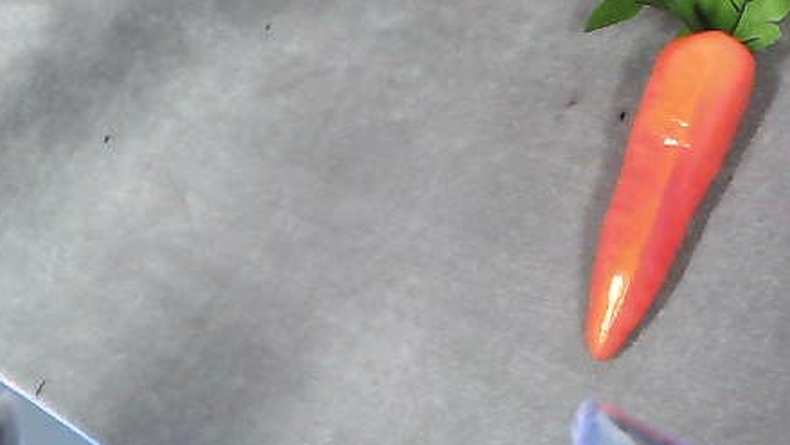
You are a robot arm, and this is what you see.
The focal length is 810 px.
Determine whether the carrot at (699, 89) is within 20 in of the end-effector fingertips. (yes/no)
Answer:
Yes
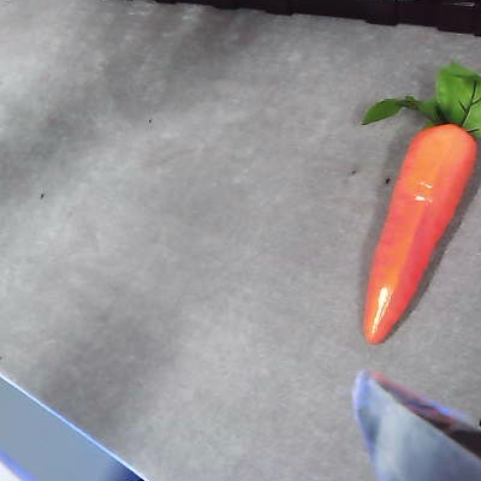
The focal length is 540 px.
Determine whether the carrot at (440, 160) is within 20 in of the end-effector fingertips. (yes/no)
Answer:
Yes
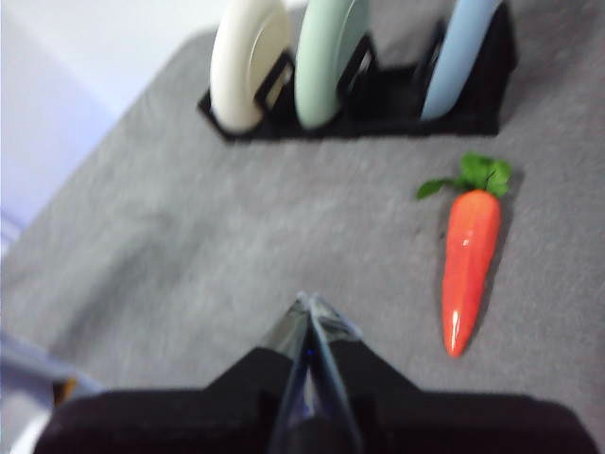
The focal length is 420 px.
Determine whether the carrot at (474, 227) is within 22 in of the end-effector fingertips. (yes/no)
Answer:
Yes
